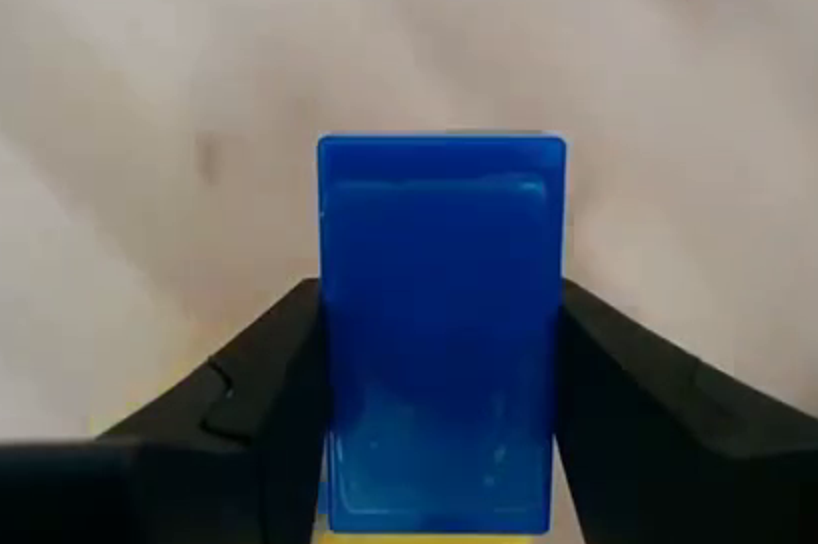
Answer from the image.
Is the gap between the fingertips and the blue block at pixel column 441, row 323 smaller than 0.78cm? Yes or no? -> No
